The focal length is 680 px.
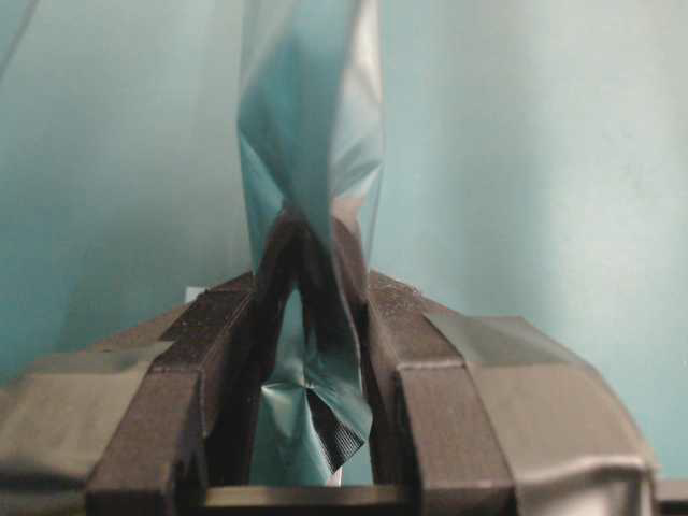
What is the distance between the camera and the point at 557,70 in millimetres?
170

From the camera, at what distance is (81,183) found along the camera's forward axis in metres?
0.15

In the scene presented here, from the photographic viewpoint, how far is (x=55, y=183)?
144mm

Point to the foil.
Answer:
(313,129)

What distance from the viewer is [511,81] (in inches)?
6.61

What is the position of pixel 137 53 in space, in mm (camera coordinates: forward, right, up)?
(168, -48, 50)

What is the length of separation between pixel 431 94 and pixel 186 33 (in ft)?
0.21

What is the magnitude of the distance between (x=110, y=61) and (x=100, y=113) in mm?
17

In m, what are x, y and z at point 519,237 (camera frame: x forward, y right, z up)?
(0.146, 0.040, 0.004)

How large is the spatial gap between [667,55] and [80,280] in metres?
0.15

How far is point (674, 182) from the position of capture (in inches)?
6.06

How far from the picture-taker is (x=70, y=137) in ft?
0.50

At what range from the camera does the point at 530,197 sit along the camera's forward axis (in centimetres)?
15.1

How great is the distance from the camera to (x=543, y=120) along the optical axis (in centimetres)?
16.2

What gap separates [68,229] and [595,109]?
123mm
